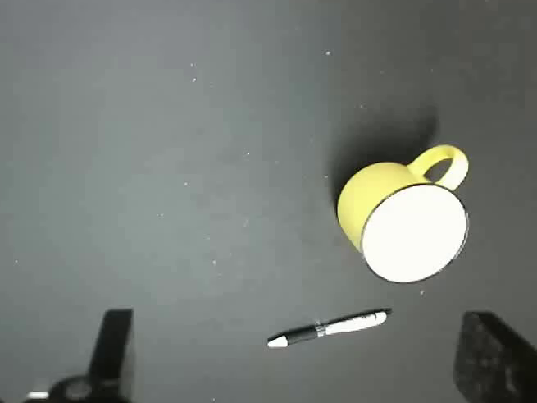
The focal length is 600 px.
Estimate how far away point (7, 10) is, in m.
0.499
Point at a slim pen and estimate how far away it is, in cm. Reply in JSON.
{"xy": [331, 327], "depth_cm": 66.3}
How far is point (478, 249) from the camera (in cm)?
64.3
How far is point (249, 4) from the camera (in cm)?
51.5
